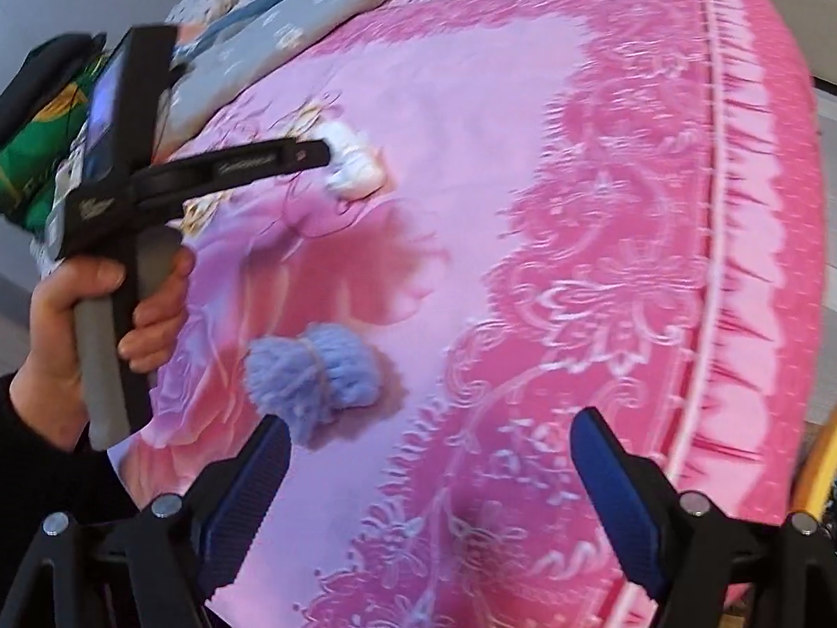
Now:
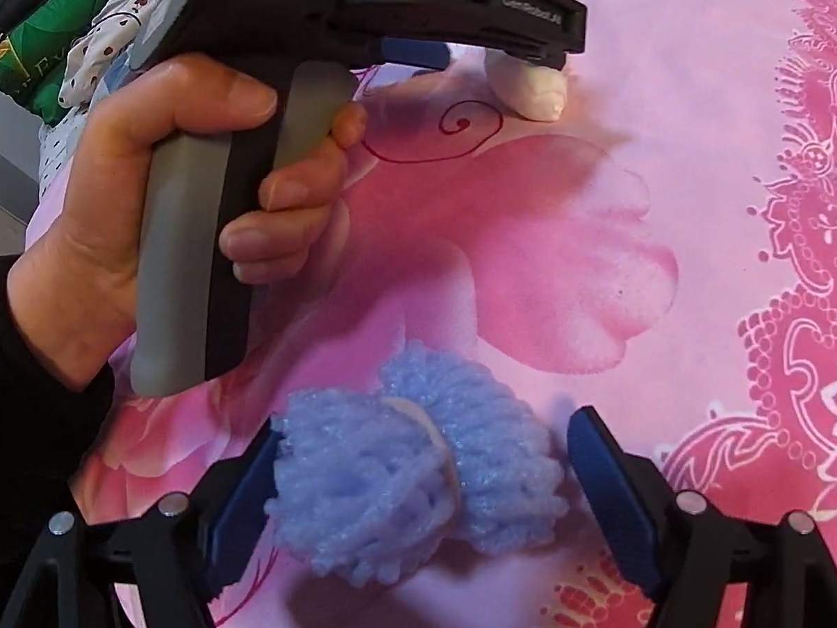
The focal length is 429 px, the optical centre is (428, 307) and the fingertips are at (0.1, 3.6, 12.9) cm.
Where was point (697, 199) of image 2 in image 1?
[468, 216]
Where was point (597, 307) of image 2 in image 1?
[406, 287]
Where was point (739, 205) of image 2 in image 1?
[493, 211]
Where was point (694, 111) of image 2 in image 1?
[485, 157]
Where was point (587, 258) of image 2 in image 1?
[403, 265]
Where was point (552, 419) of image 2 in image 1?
[386, 346]
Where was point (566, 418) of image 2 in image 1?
[393, 344]
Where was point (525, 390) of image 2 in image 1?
[369, 336]
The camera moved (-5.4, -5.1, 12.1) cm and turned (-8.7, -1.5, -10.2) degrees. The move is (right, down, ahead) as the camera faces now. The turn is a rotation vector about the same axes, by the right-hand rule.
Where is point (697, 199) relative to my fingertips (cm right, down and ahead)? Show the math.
In image 1: (468, 216)
Lens distortion: too large to triangulate
Depth by eye ≈ 13.2 cm
Right of the camera ≈ 9.9 cm
Down from the camera ≈ -4.0 cm
Offset = (right, down, depth) - fingertips = (9.9, -4.0, 13.2) - (0.1, 3.6, 12.9) = (9.8, -7.6, 0.3) cm
Between the fingers? no
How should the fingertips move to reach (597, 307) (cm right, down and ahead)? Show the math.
In image 1: (406, 287)
Lens distortion: small
With the camera's turn undone = (406, 287) rotated by (8.7, 1.5, 10.2) degrees = (427, 218)
Parallax in x = 427 - 597 = -170 px
Pixels from centre = 427 - 428 = -1 px
Depth = (focal length × move right - pixels from centre × move ahead) / parallax = (429 × (-5.4) - (-1) × 12.1) / (-170) = (-2316.6 - (-12.1)) / (-170) = -2304.5 / (-170) = 13.6 cm
Right of the camera ≈ 5.6 cm
Down from the camera ≈ 0.0 cm
Offset = (right, down, depth) - fingertips = (5.6, 0.0, 13.6) - (0.1, 3.6, 12.9) = (5.5, -3.6, 0.7) cm
Between the fingers? no
